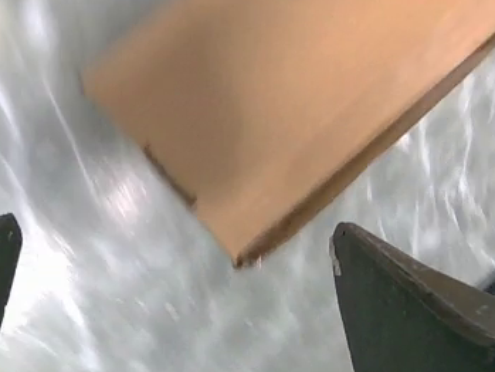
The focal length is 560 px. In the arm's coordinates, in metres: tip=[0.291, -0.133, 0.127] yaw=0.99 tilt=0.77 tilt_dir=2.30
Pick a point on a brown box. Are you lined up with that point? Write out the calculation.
Brown box: pixel (297, 60)
Where the gripper would land if it went straight down: (127, 170)
Gap right in the image ≈ 0.058 m
Gap up in the image ≈ 0.049 m
Image right, in the arm's axes = (cos(yaw), sin(yaw)) = (cos(0.99), sin(0.99)) = (0.549, 0.836)
Image up, in the arm's axes = (-sin(yaw), cos(yaw)) = (-0.836, 0.549)
Move = gap right × image right + gap up × image up = 0.058 × (0.549, 0.836) + 0.049 × (-0.836, 0.549) = (-0.009, 0.075) m
New position = tip + move = (0.291, -0.133) + (-0.009, 0.075) = (0.282, -0.058) m
Length of the move = √((-0.009)² + 0.075²) = 0.076 m
Lined up (within 0.02 m)? 0.076 ≥ 0.02, so no
